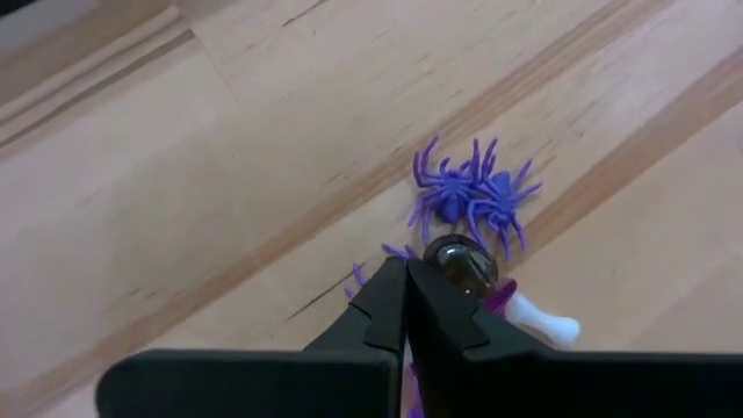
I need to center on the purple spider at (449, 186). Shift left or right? right
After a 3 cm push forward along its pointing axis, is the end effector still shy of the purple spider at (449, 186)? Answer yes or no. No.
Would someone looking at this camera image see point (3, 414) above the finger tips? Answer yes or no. No.
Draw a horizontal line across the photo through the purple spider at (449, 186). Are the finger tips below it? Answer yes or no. Yes.
